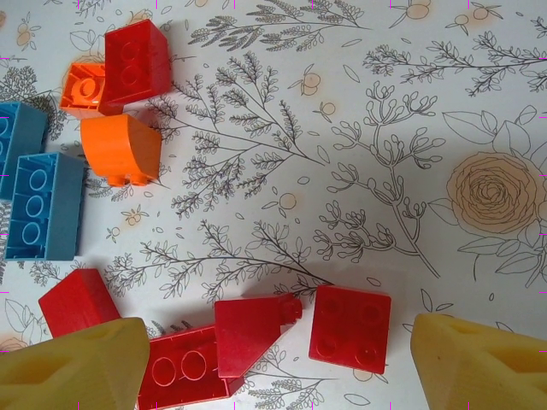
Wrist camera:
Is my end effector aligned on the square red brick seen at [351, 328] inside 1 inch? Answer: No
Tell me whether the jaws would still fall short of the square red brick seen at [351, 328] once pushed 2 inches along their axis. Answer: No
